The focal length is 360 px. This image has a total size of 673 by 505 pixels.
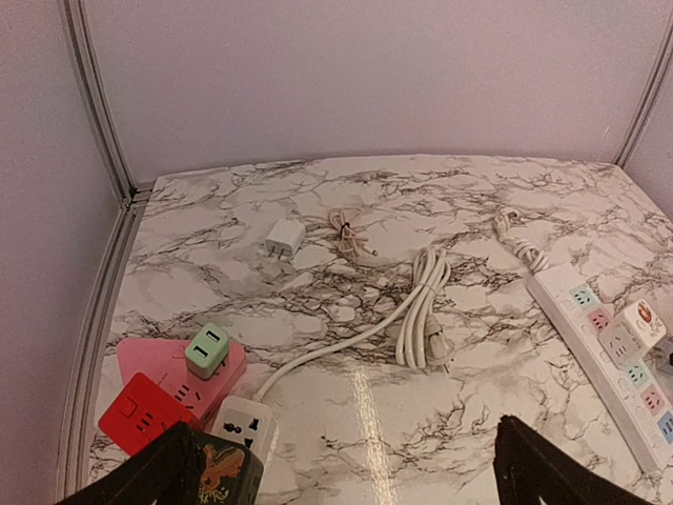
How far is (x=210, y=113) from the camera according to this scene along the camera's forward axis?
1.739 feet

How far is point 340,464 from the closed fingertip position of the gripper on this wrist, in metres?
0.238

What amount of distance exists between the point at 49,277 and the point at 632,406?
718 millimetres

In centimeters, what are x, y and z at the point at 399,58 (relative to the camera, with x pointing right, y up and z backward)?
(9.2, 33.2, -51.9)

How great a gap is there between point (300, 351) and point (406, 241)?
220 mm

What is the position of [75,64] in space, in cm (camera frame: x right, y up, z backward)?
(-40.6, 29.5, -37.6)

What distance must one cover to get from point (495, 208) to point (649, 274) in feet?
1.061

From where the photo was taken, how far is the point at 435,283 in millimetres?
405

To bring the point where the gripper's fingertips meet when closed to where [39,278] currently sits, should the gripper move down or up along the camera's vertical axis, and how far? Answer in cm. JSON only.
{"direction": "up", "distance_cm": 3.0}

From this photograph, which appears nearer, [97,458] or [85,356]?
[97,458]

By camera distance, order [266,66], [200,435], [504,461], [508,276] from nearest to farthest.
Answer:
[504,461] < [200,435] < [508,276] < [266,66]

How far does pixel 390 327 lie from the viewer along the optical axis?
396 mm

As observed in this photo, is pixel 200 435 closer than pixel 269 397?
Yes

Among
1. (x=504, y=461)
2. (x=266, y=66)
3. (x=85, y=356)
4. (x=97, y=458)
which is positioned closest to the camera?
(x=504, y=461)

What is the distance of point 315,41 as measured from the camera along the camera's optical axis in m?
0.477

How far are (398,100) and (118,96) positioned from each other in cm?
48.0

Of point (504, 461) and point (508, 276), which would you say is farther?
point (508, 276)

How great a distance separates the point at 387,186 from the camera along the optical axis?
57.9 centimetres

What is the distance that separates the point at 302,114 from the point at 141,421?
51.3 centimetres

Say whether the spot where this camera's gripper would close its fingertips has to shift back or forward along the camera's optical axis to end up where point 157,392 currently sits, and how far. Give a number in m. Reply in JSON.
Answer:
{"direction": "forward", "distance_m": 0.142}

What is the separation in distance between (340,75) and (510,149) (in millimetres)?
410

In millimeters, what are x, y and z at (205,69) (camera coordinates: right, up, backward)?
(-215, 296, -474)

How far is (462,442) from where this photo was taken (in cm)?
30.4

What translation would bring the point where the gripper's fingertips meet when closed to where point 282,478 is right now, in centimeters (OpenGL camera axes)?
(-5.6, -14.5, -18.5)

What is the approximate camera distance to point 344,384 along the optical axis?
0.347 meters

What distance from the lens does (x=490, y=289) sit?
438 mm

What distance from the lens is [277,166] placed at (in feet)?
1.998
